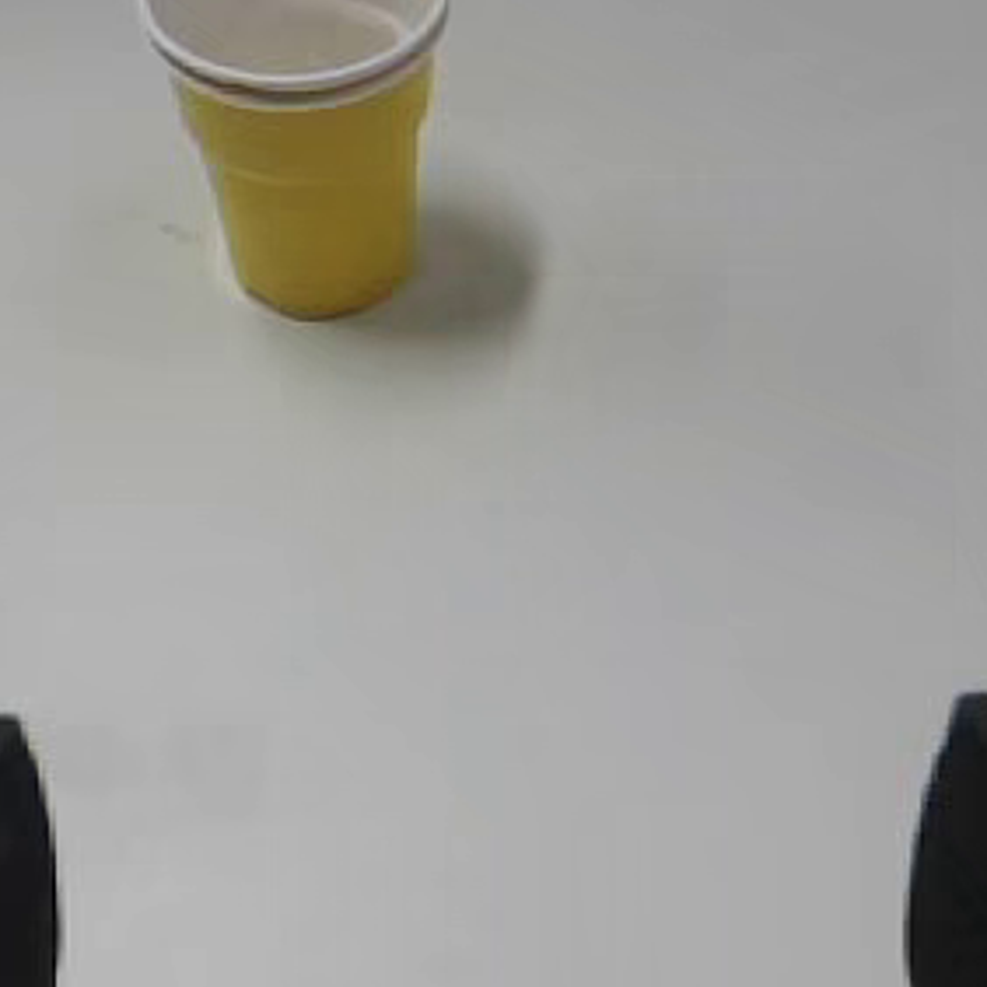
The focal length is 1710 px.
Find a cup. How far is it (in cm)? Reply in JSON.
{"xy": [288, 5], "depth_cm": 41.6}
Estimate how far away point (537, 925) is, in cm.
33.9
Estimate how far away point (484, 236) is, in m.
0.452
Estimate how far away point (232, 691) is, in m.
0.369
